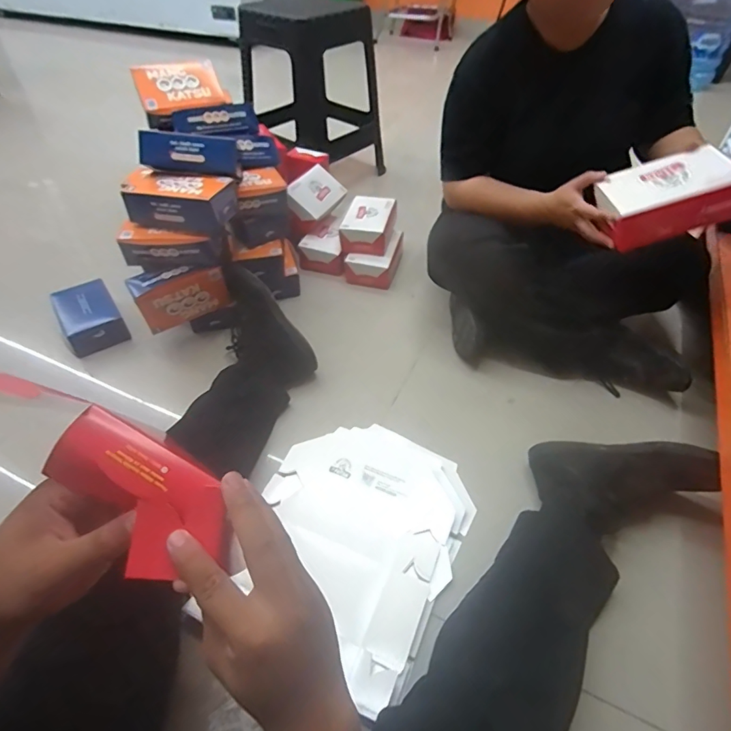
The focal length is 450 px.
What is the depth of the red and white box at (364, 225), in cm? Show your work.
Opposite edges: (367, 196), (367, 254)
True span ≈ 14.5 cm
Span in pixels = 254 - 196 = 58 px
Depth = focal length × true span / span in pixels = 450 × 14.5 / 58 = 112.5 cm
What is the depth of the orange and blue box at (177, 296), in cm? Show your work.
Opposite edges: (137, 307), (223, 275)
True span ≈ 18.6 cm
Span in pixels = √((223 - 137)² + (307 - 275)²) = 92 px
Depth = focal length × true span / span in pixels = 450 × 18.6 / 92 = 91.0 cm
